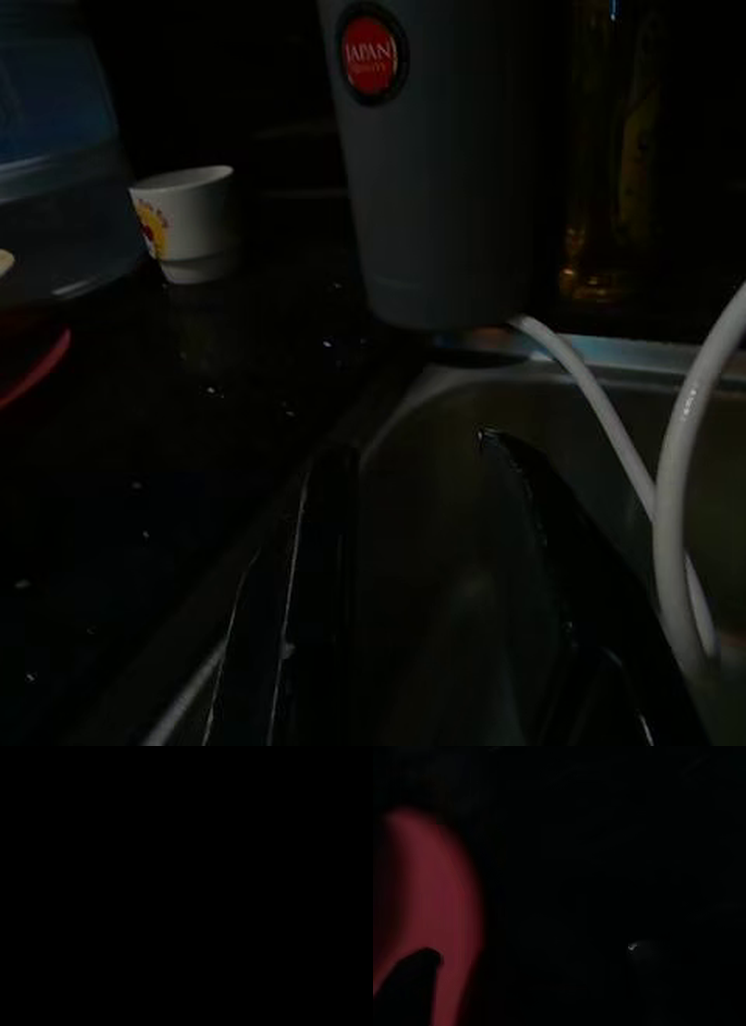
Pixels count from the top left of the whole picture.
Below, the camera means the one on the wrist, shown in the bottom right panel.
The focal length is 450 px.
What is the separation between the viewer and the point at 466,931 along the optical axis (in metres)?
0.156

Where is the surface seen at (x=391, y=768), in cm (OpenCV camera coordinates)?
(-10.7, -7.5, 27.0)

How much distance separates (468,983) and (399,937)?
44 mm

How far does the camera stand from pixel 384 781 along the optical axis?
26.1cm

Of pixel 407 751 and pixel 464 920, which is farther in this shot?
pixel 407 751

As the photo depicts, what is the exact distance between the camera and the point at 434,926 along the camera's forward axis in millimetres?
162

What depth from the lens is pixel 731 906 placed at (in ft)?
0.509

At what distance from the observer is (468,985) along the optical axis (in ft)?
0.448

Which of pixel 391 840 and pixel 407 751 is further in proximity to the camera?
pixel 407 751

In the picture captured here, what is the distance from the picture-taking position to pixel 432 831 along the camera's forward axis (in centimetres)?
19.0

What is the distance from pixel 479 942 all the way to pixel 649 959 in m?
0.070

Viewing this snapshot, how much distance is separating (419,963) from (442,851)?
0.295 ft

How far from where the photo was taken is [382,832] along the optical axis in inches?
8.11

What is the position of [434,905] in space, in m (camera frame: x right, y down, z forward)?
(-0.049, 0.008, 0.169)

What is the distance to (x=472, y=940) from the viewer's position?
15.2 centimetres

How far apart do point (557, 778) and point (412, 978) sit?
151 millimetres

